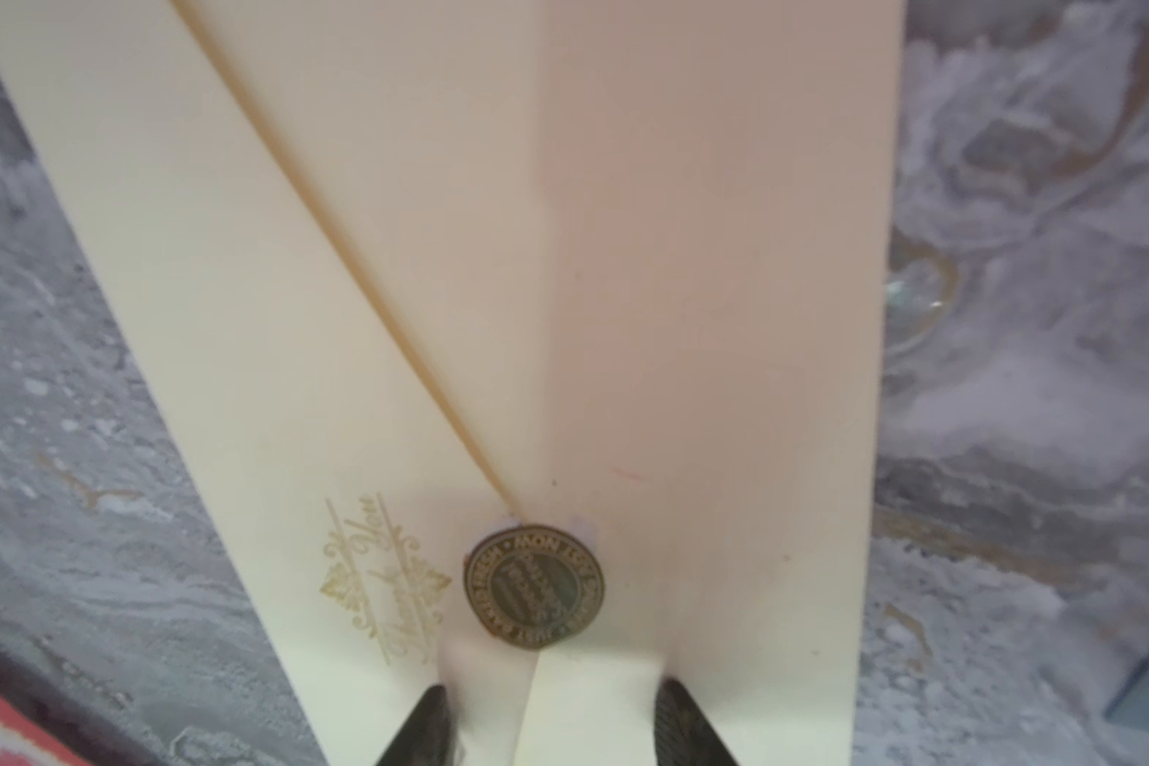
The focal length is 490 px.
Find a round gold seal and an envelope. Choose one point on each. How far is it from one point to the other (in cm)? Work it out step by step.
Round gold seal: at (534, 580), depth ≈ 8.7 cm
Envelope: at (485, 249), depth ≈ 6.9 cm
Gap across the image ≈ 4.9 cm
Depth gap = 8.7 - 6.9 = 1.8 cm
Distance = √(gap across the image² + depth gap²) = √(4.9² + 1.8²) = 5.2 cm
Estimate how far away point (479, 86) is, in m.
0.062
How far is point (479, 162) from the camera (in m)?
0.065
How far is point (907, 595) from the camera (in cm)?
8.3
